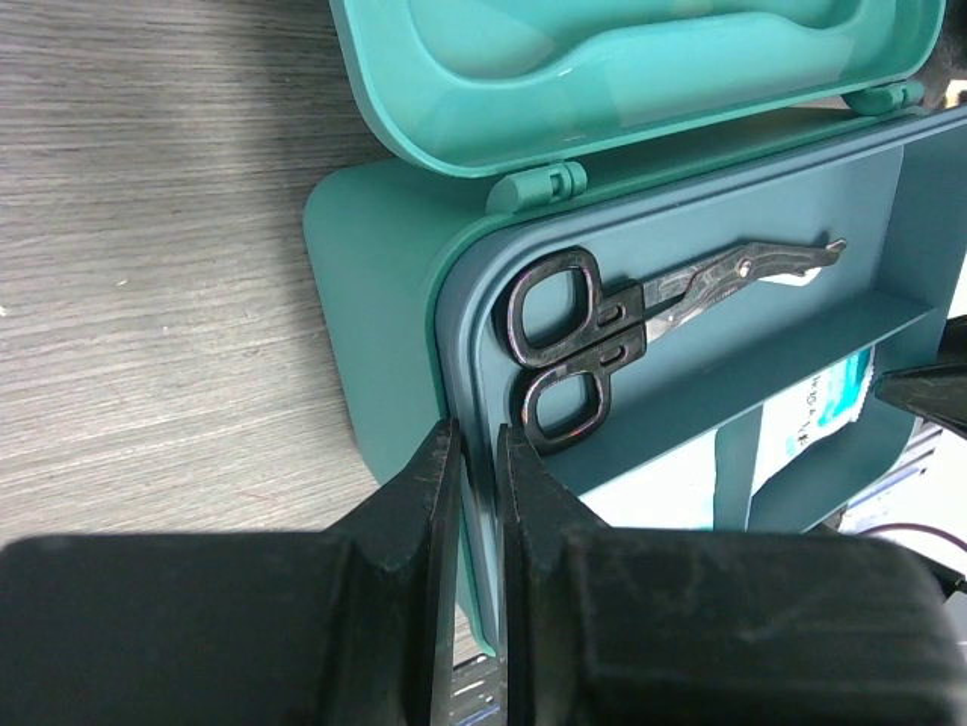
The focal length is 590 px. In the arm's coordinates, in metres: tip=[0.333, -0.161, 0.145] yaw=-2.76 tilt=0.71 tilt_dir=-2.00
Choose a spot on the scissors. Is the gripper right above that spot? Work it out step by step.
Scissors: pixel (626, 318)
Where the gripper would land: (361, 339)
Error right in the image ≈ 0.054 m
Error up in the image ≈ 0.019 m
Image right, in the arm's axes = (cos(yaw), sin(yaw)) = (cos(-2.76), sin(-2.76)) = (-0.928, -0.372)
Image up, in the arm's axes = (-sin(yaw), cos(yaw)) = (0.372, -0.928)
Move = error right · image right + error up · image up = 0.054 · (-0.928, -0.372) + 0.019 · (0.372, -0.928) = (-0.043, -0.038) m
New position = tip + move = (0.333, -0.161) + (-0.043, -0.038) = (0.290, -0.199) m
Distance to move = √((-0.043)² + (-0.038)²) = 0.057 m
Lined up (within 0.02 m)? 0.057 ≥ 0.02, so no
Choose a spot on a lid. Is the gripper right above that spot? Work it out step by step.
Lid: pixel (472, 86)
Where the gripper would land: (361, 339)
Error right in the image ≈ 0.011 m
Error up in the image ≈ 0.079 m
Image right, in the arm's axes = (cos(yaw), sin(yaw)) = (cos(-2.76), sin(-2.76)) = (-0.928, -0.372)
Image up, in the arm's axes = (-sin(yaw), cos(yaw)) = (0.372, -0.928)
Move = error right · image right + error up · image up = 0.011 · (-0.928, -0.372) + 0.079 · (0.372, -0.928) = (0.019, -0.077) m
New position = tip + move = (0.333, -0.161) + (0.019, -0.077) = (0.352, -0.238) m
Distance to move = √(0.019² + (-0.077)²) = 0.079 m
Lined up (within 0.02 m)? 0.079 ≥ 0.02, so no
